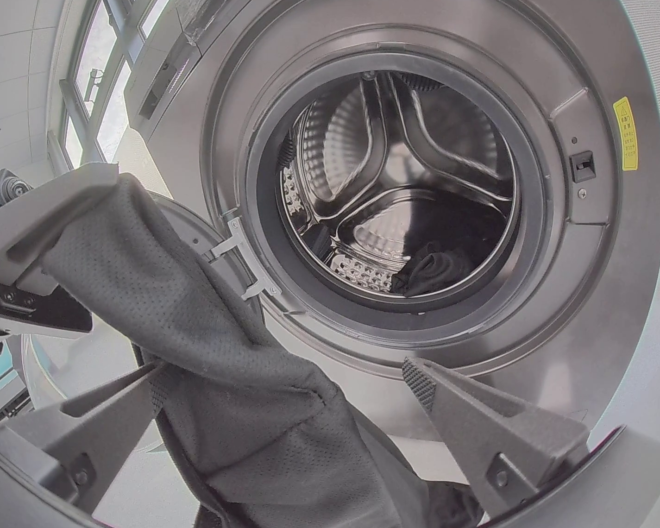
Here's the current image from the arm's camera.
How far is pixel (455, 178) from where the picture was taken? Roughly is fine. Approximately 423 mm.
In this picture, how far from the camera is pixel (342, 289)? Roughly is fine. Approximately 376 mm.
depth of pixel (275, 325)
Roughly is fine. Approximately 403 mm.
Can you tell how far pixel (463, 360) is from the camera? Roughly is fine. Approximately 283 mm.
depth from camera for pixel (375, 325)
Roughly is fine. Approximately 319 mm.
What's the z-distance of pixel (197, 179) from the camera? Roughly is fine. Approximately 289 mm.
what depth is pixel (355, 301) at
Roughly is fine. Approximately 368 mm.
